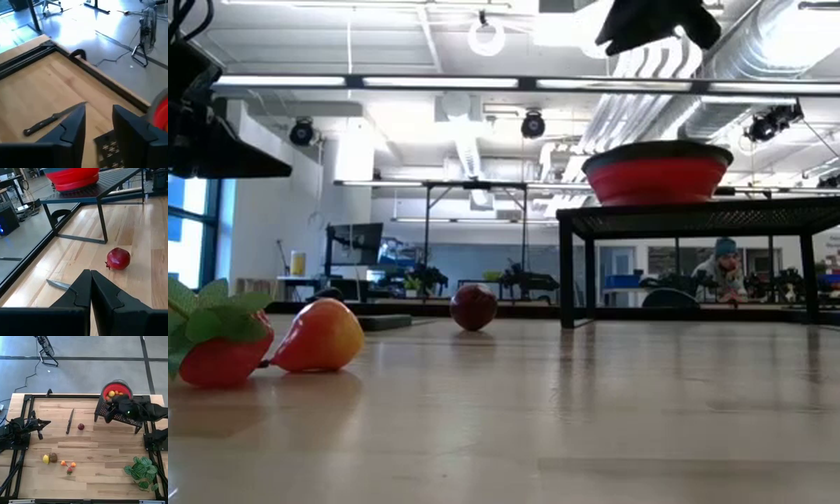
end effector tip to the red fruit @ (118, 259) distance:
21.0 cm
